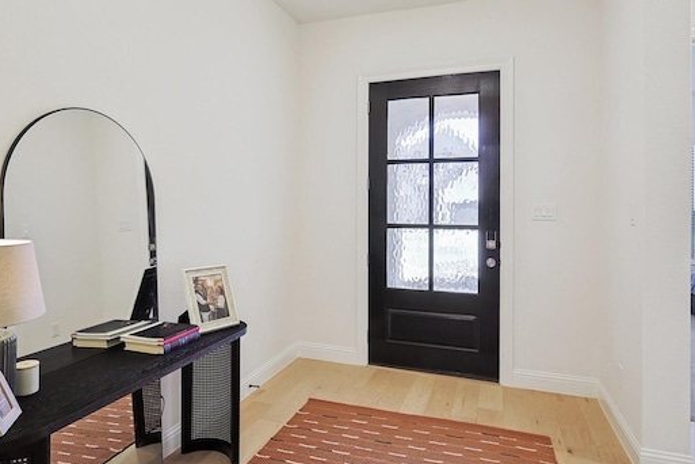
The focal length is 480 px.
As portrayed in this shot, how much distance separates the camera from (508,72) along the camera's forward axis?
3.30 m

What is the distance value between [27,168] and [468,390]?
9.33ft

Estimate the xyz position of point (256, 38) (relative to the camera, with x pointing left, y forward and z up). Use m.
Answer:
(0.60, 3.13, 1.28)

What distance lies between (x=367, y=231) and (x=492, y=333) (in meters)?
1.13

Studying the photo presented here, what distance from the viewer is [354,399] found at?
3.09m

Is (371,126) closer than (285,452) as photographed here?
No

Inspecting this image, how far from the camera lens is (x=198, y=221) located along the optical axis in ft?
8.43

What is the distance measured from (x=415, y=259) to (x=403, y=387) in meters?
0.89

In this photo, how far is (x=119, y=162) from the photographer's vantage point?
199cm

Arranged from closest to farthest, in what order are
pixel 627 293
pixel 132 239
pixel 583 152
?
pixel 132 239 → pixel 627 293 → pixel 583 152

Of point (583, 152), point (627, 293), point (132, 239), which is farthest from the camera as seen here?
point (583, 152)

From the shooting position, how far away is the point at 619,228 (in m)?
2.69

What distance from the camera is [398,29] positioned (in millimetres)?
3533

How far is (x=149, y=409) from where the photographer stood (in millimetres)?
2163

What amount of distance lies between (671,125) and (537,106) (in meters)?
1.15

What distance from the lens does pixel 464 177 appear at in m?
3.44

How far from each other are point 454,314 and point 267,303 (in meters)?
1.34

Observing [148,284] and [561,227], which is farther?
[561,227]

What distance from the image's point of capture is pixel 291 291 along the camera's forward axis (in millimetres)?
3812

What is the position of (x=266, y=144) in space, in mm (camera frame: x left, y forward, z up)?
(567, 3300, 609)

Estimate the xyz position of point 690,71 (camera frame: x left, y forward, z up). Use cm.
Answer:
(-148, 217, 70)

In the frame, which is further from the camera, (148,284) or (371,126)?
(371,126)

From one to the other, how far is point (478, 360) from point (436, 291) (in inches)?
21.7
